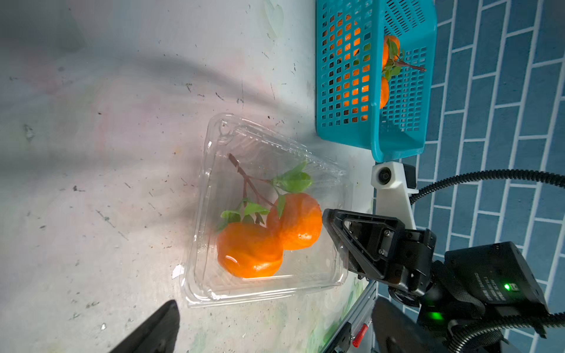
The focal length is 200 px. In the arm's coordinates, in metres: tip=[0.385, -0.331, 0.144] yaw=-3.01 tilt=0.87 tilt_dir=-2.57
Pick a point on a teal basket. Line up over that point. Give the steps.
Teal basket: at (375, 128)
Where the gripper would land: (174, 233)
Offset right in the image ≈ 0.195 m
Offset up in the image ≈ 0.095 m
Image right, in the arm's axes = (cos(yaw), sin(yaw)) = (cos(-3.01), sin(-3.01)) = (-0.991, -0.131)
Image up, in the arm's axes = (-sin(yaw), cos(yaw)) = (0.131, -0.991)
Move = offset right × image right + offset up × image up = 0.195 × (-0.991, -0.131) + 0.095 × (0.131, -0.991) = (-0.181, -0.120) m
Target = tip + move = (0.385, -0.331) + (-0.181, -0.120) = (0.204, -0.451) m
Distance to move = √((-0.181)² + (-0.120)²) = 0.217 m
Already lined up (within 0.02 m)? 0.217 ≥ 0.02, so no
